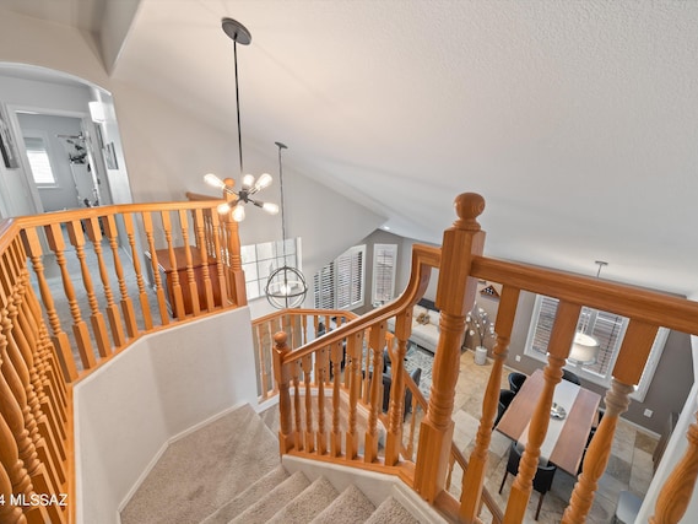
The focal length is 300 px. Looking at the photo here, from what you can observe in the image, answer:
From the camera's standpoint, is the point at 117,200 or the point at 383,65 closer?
the point at 383,65

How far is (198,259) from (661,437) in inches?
281

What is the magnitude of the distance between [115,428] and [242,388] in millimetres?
1089

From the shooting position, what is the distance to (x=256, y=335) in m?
3.86

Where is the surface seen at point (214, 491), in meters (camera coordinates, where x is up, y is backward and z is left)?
(-1.63, -2.14, 0.95)

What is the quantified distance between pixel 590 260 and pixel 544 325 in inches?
124

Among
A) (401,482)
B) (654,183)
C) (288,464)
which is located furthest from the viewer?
(288,464)

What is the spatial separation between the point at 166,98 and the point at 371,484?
169 inches

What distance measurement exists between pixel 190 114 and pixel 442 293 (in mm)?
4207

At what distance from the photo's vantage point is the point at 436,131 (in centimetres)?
185

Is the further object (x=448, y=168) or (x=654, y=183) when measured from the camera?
(x=448, y=168)

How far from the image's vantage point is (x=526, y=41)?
1.06m

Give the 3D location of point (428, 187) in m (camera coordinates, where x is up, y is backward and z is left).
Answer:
(0.72, -2.86, -0.77)

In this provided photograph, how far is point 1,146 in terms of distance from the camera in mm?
3580

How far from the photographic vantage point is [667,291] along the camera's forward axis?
417 cm

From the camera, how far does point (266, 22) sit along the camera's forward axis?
164 centimetres

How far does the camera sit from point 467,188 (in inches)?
98.2

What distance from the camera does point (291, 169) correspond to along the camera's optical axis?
495 centimetres

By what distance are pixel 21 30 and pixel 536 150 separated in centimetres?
439

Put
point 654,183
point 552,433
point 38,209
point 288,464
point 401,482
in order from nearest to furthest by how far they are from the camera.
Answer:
point 401,482 < point 654,183 < point 288,464 < point 552,433 < point 38,209

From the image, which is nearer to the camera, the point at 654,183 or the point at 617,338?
the point at 654,183

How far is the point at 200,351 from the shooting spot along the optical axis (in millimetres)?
2529

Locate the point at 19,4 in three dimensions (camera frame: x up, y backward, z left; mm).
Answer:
(2178, -2578, 2784)
